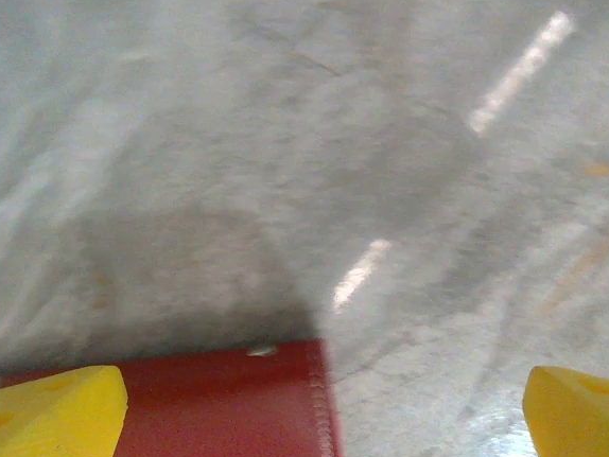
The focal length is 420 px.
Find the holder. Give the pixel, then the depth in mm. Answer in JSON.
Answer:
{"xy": [218, 419], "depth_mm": 105}

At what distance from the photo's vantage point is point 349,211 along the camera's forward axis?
3.90 inches

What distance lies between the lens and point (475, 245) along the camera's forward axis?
0.340 feet

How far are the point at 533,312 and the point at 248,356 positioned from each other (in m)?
0.080

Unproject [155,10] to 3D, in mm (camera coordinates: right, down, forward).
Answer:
(-28, -42, 80)

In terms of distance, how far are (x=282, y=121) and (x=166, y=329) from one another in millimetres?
65

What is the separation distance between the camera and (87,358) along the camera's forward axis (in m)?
0.119

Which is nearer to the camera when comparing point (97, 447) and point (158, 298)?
point (97, 447)

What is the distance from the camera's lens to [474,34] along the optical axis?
82 mm

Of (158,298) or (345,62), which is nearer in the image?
(345,62)

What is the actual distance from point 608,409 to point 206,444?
0.287 ft

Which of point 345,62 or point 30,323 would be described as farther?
point 30,323

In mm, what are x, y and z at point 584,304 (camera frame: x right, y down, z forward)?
(78, 21, 112)

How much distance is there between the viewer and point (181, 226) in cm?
10.0

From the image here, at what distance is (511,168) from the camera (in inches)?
3.72

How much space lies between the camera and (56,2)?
0.260ft

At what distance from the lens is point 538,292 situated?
11.0 centimetres

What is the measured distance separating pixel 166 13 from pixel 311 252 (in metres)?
0.060
